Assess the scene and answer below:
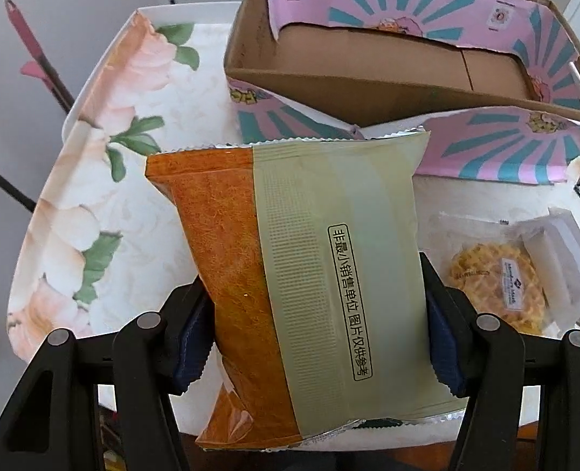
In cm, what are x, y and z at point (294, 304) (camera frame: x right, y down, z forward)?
(0.1, 1.8, 8.7)

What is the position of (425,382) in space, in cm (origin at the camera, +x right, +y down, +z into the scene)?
(3.9, 4.7, 8.9)

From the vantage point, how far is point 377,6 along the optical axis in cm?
26.5

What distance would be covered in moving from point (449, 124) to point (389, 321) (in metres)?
0.161

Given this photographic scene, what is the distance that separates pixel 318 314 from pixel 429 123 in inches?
6.08

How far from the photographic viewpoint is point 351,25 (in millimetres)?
292

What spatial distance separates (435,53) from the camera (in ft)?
0.958

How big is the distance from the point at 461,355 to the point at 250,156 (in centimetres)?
7.8

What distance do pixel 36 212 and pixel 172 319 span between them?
0.809 feet

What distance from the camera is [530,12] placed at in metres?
0.222

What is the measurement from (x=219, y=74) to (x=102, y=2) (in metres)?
0.851

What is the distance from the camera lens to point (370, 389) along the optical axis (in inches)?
3.41

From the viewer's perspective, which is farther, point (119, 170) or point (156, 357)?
point (119, 170)

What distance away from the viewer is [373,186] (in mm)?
89

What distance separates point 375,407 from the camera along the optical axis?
8.7 centimetres

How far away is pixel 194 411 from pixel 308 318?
0.176 meters

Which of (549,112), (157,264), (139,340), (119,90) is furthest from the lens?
(119,90)

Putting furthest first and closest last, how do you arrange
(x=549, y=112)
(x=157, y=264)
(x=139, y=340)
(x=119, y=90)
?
(x=119, y=90) > (x=157, y=264) > (x=549, y=112) > (x=139, y=340)

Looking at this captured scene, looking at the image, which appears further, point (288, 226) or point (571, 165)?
point (571, 165)

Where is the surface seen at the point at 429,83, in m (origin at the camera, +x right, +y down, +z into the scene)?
(0.140, -0.149, 0.286)

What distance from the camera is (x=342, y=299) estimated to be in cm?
8.6

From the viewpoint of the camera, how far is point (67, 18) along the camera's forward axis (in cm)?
61.1
